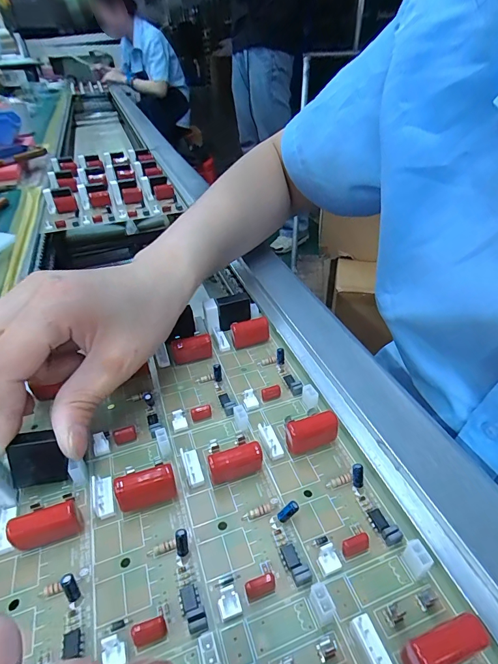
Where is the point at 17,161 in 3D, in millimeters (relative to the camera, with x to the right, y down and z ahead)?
(-388, -285, 629)

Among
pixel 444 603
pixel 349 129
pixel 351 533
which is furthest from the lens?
pixel 349 129

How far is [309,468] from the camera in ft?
0.645

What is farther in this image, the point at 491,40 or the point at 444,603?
the point at 491,40

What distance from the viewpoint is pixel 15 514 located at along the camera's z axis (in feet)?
0.595

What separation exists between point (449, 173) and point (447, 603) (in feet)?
0.703

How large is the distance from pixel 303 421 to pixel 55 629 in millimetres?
134

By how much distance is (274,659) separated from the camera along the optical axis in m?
0.136

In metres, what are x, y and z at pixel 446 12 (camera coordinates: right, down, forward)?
(0.102, -0.164, 0.193)

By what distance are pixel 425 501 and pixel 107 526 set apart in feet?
0.485

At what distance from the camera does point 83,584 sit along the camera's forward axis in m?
0.157

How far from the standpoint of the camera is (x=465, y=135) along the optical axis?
8.26 inches

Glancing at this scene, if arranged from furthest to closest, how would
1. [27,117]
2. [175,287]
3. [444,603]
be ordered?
[27,117]
[175,287]
[444,603]

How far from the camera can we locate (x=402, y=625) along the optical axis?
0.468 ft

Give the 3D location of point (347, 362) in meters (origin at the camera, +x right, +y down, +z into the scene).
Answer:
(0.064, 0.020, 0.242)

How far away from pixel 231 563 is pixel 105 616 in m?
0.053

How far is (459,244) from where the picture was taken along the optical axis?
216 mm

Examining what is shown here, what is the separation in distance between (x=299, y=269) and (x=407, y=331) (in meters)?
1.449

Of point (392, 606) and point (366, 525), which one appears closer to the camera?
point (392, 606)

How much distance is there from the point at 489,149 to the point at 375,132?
0.073 meters

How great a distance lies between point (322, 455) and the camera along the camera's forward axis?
0.665 ft

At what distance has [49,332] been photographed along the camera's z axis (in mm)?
167

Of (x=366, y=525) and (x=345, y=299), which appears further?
(x=345, y=299)
